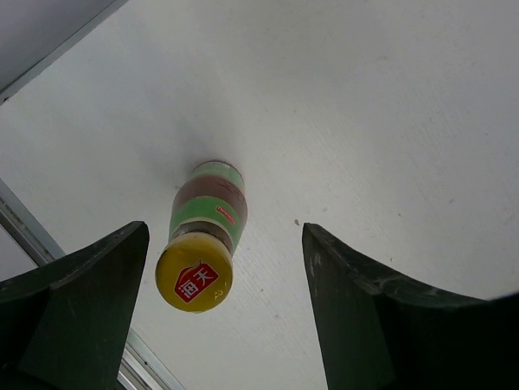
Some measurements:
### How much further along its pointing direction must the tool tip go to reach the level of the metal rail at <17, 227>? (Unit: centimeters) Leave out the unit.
10.0

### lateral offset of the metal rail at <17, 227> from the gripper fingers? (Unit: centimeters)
left by 21.2

